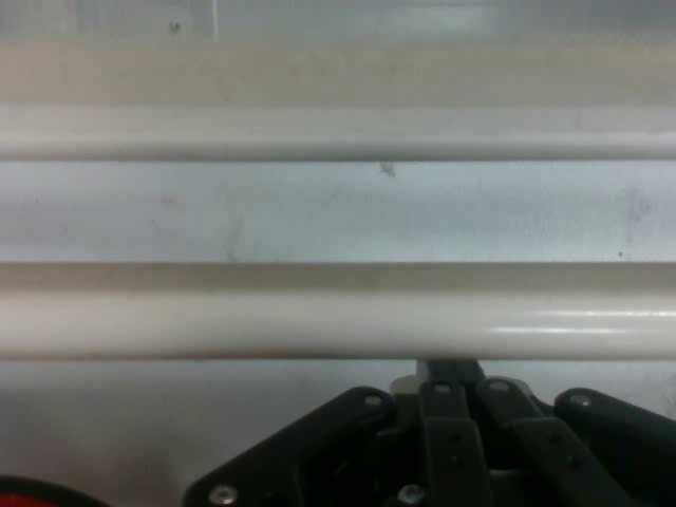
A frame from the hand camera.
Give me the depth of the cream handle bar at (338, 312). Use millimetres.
126 mm, roughly.
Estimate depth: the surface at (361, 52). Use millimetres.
Maybe 115 mm.
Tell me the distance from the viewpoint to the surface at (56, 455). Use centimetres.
About 24.1 cm.
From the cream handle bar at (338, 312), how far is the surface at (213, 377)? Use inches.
Looks like 5.5 in.
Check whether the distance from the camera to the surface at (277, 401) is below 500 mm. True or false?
True.
